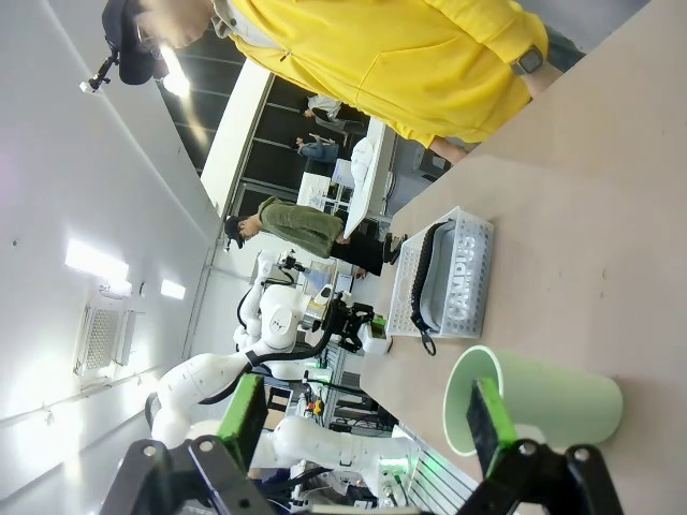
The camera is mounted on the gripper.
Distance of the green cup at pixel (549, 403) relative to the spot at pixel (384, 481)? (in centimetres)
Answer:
84.3 cm
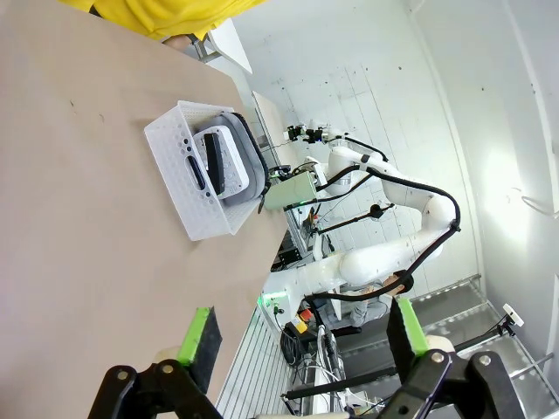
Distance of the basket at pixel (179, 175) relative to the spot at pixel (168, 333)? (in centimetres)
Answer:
22.3 cm
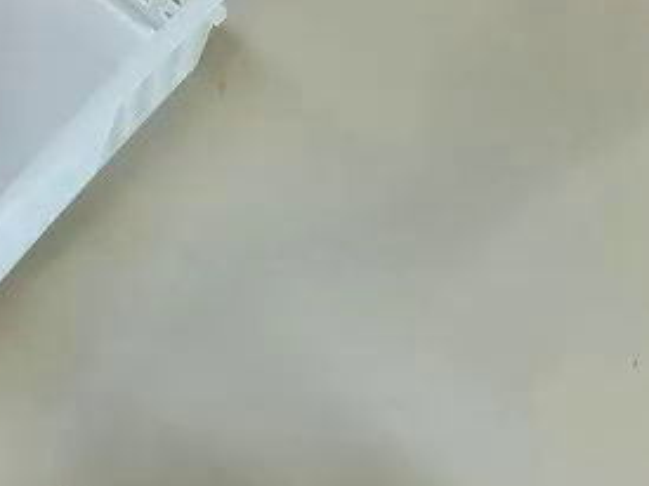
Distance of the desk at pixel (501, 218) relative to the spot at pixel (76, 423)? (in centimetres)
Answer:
15.2 cm
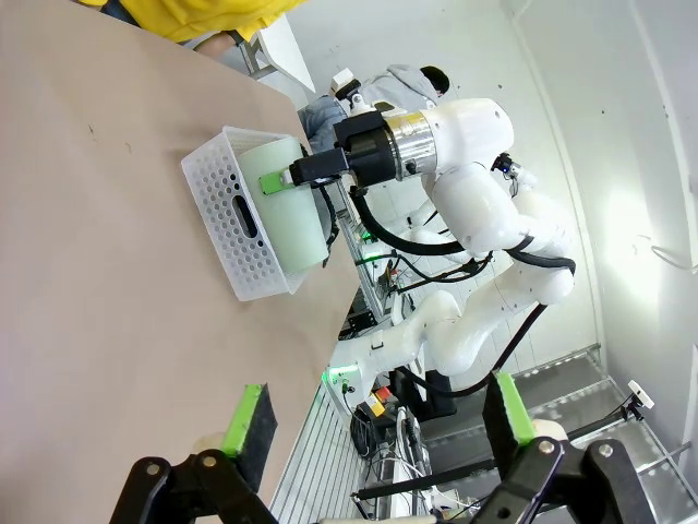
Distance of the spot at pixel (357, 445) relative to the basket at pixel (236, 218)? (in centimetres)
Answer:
88.3 cm
